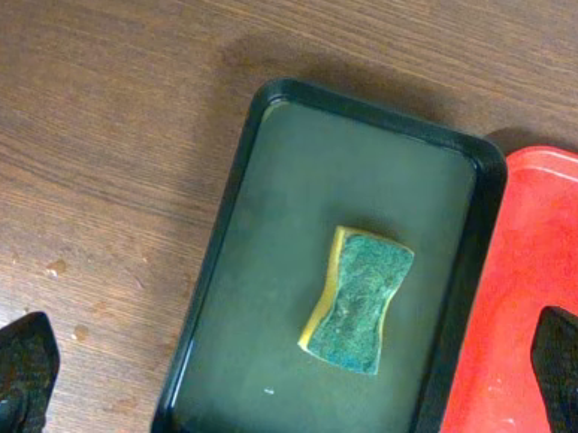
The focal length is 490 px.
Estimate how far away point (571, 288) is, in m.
0.38
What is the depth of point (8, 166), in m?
0.36
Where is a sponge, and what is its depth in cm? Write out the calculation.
Pixel: (368, 266)
Edge pixels: (335, 365), (378, 236)
Apparent span = √((378 - 335)² + (365 - 236)²) = 136 px
True span ≈ 9.5 cm
Distance = focal length · true span / apparent span = 490 · 9.5 / 136 = 34.2 cm
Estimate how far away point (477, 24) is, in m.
0.40
